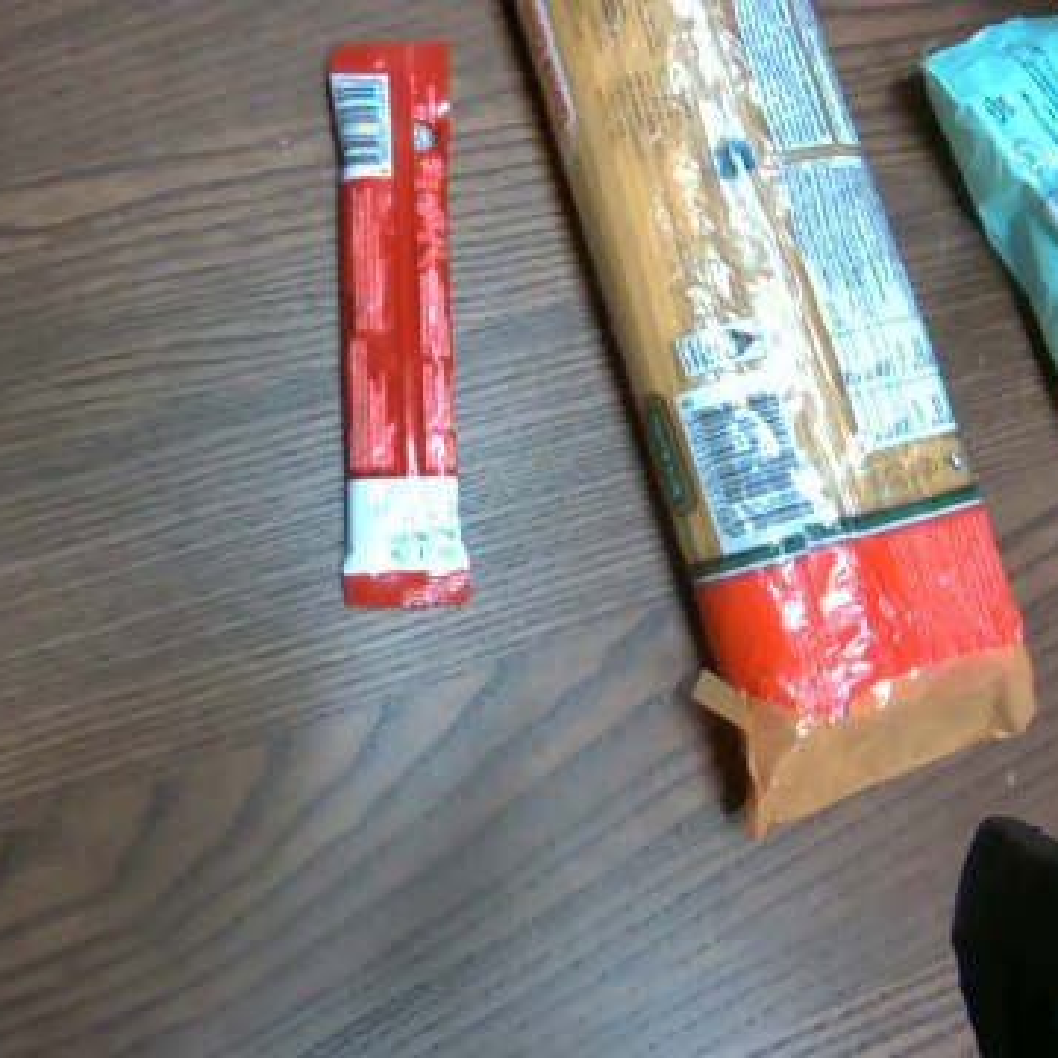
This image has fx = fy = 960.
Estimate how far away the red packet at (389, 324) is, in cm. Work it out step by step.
Real size ≈ 2.8 cm
Edge pixels: (346, 326), (449, 323)
Size in pixels = sqrt((449 - 346)^2 + (326 - 323)^2) = 103 px
Depth = focal length * real size / size in pixels = 960 * 2.8 / 103 = 26.1 cm
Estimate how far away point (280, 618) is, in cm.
25.0
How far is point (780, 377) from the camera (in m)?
0.246
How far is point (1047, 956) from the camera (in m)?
0.075
